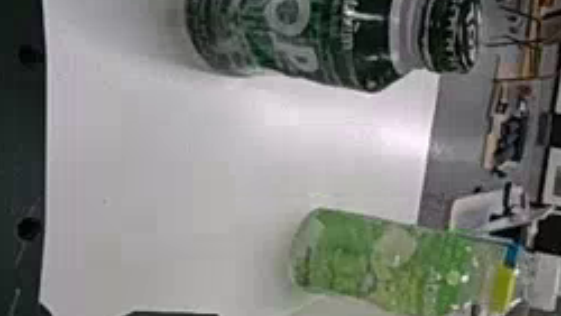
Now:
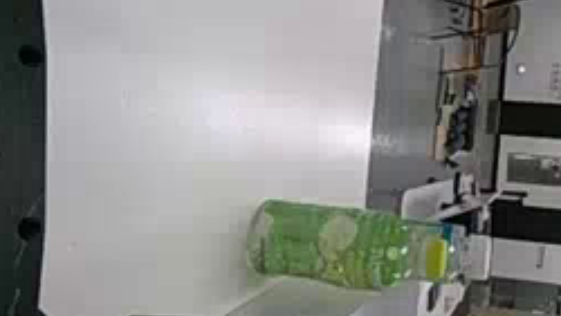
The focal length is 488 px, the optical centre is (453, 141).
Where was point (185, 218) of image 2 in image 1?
[226, 222]
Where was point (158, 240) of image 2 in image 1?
[194, 246]
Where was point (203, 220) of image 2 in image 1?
[245, 225]
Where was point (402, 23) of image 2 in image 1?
hidden
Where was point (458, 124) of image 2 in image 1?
[509, 134]
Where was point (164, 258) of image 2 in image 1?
[200, 266]
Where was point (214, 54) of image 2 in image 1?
hidden
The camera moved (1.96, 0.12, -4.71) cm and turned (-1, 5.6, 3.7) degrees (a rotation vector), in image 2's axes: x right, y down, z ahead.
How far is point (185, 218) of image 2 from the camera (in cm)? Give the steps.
Same point in image 1: (226, 222)
Lens distortion: small
With the camera's turn undone = (226, 222) rotated by (1, -5.6, -3.7) degrees = (172, 234)
Shift in y = 234 - 218 = 16 px
Pixels from centre = 234 - 141 = 93 px
Depth = (focal length × move down - pixels from centre × move ahead) / shift = (488 × 0.12 - 93 × (-4.71)) / 16 = (58.56 - (-438.03)) / 16 = 496.59 / 16 = 31.0 cm
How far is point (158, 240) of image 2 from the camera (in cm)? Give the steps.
Same point in image 1: (194, 246)
Lens distortion: small
With the camera's turn undone = (194, 246) rotated by (1, -5.6, -3.7) degrees = (138, 262)
Shift in y = 262 - 240 = 22 px
Pixels from centre = 262 - 141 = 121 px
Depth = (focal length × move down - pixels from centre × move ahead) / shift = (488 × 0.12 - 121 × (-4.71)) / 22 = (58.56 - (-569.91)) / 22 = 628.47 / 22 = 28.6 cm
